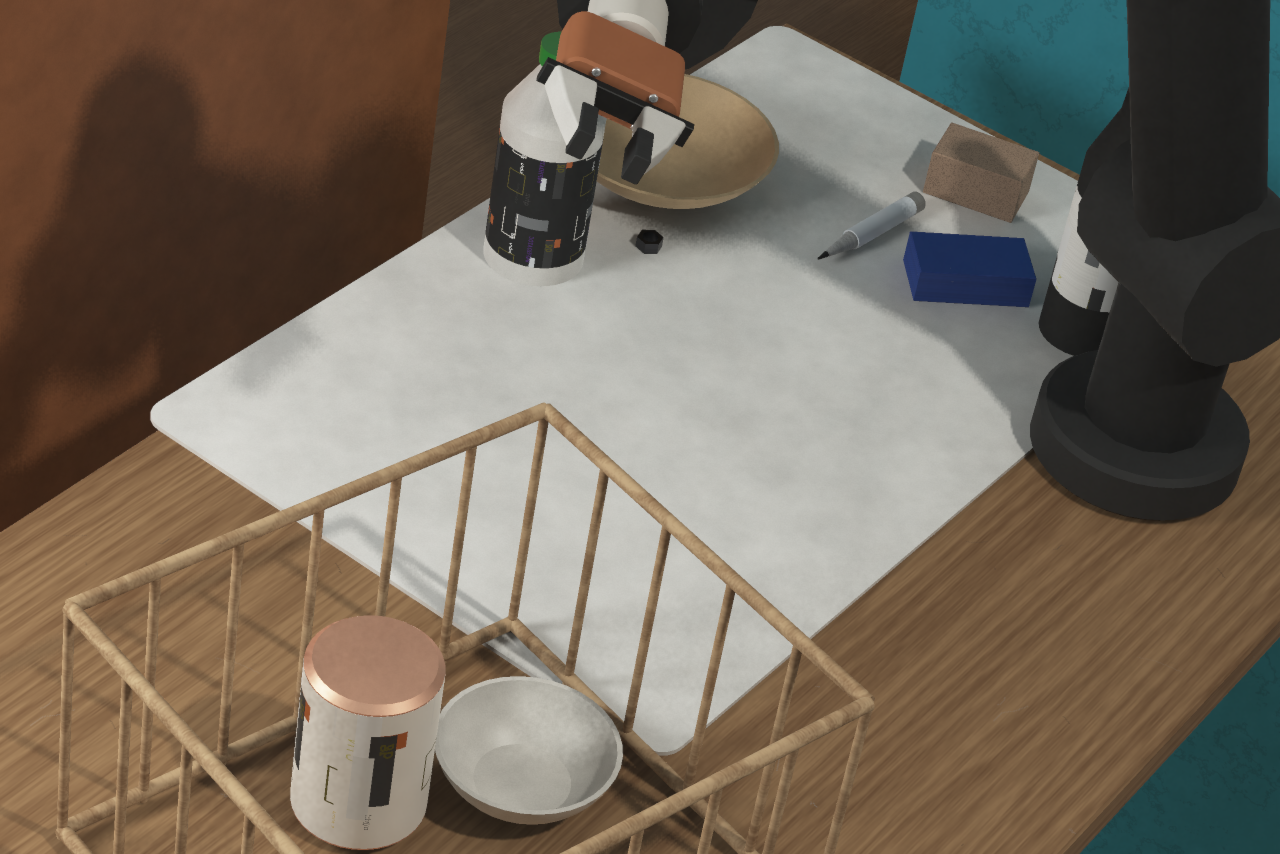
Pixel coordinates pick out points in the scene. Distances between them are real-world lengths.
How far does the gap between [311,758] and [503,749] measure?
138 mm

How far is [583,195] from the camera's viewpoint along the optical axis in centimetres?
204.8

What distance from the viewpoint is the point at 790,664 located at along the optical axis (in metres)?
1.618

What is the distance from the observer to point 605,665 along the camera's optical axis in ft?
5.960

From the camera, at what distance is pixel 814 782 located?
1.772m

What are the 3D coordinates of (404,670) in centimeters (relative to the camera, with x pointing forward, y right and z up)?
(163.4, -12.2, -12.6)

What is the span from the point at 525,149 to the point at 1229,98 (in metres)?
0.469

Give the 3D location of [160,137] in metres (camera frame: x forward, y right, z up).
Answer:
(2.356, -0.359, 0.217)

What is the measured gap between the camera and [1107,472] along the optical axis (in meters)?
1.966

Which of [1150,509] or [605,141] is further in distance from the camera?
[605,141]

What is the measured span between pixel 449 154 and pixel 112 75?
4.783 feet

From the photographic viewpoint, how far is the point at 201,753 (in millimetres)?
1486

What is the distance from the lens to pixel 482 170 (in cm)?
370.1

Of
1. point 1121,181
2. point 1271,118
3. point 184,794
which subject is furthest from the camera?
point 1271,118

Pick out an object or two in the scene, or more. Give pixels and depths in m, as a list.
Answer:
- bottle [539,188]: 2.032 m
- marker [877,224]: 2.168 m

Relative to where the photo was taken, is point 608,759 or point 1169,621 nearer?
point 608,759

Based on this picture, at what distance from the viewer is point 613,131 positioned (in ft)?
7.282

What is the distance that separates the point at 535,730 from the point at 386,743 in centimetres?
14.8
